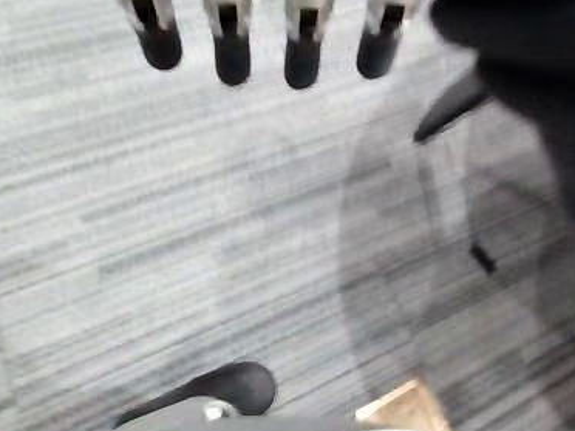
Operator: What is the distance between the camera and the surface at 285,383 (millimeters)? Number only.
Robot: 527
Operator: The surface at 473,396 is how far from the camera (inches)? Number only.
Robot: 22
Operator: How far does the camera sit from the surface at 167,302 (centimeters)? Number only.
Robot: 52
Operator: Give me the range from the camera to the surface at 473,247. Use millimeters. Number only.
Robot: 612
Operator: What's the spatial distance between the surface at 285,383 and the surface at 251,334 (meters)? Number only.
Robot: 0.06
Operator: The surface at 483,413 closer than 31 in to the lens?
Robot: yep
